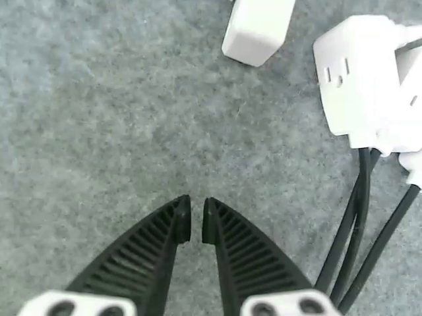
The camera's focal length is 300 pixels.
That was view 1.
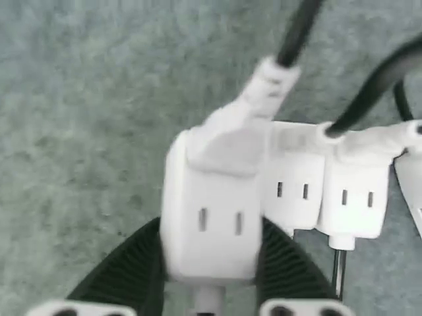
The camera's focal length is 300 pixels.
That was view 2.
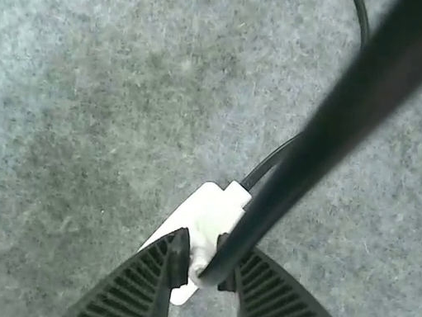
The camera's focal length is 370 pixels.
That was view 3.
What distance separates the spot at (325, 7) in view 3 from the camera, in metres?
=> 0.179 m
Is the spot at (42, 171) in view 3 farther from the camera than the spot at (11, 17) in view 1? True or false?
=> true
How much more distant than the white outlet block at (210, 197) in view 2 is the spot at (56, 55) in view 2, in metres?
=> 0.050 m
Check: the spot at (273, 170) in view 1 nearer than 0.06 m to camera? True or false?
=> false
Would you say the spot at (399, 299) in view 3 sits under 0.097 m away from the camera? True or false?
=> false
